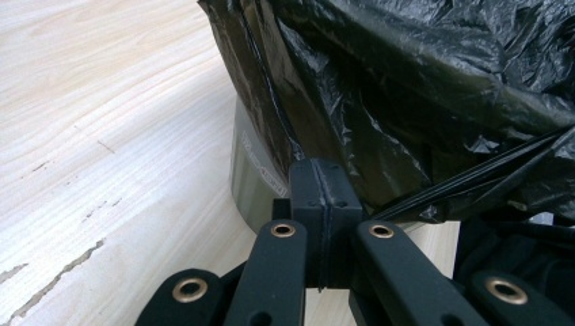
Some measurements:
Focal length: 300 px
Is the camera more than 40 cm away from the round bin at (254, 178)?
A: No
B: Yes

A

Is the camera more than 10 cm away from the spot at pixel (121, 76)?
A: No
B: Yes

B

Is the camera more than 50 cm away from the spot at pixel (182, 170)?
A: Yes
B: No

B

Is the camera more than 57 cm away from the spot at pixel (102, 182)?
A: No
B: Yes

A

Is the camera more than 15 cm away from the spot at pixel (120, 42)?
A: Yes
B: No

A

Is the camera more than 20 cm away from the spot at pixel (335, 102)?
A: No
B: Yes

A

